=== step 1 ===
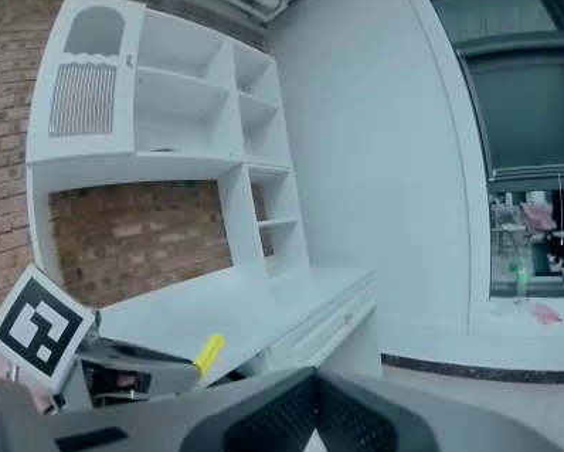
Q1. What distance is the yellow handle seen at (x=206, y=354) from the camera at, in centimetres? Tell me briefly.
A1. That's 22.3 centimetres.

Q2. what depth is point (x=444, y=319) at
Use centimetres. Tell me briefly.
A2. Its depth is about 82.9 centimetres.

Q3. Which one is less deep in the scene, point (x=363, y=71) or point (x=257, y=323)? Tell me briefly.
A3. The nearer one is point (x=257, y=323).

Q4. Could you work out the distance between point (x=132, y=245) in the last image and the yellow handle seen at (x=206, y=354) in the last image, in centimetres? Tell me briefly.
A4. 76.9 centimetres or so.

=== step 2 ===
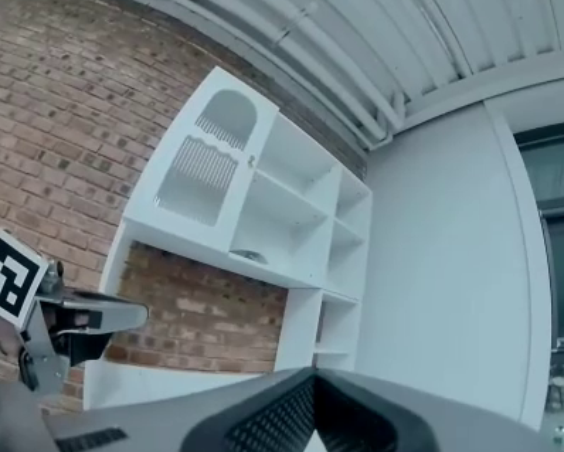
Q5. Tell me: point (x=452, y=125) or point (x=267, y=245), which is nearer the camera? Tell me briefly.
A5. Pretty sure it's point (x=267, y=245).

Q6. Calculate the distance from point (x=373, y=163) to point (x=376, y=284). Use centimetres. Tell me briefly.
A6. Approximately 103.1 centimetres.

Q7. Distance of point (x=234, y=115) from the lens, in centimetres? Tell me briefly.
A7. Approximately 83.1 centimetres.

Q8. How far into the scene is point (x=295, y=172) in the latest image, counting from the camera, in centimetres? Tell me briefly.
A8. Close to 114.8 centimetres.

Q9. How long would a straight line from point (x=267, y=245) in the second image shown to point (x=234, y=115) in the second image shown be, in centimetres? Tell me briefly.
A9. approx 56.1 centimetres

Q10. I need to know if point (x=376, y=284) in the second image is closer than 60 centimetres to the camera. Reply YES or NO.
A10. NO

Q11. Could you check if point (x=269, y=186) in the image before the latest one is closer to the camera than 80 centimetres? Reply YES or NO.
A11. NO

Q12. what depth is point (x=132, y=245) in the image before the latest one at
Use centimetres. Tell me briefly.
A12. The camera is 79.8 centimetres from point (x=132, y=245) in the image before the latest one.

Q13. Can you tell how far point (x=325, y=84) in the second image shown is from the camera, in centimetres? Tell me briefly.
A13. The depth is 122.3 centimetres.

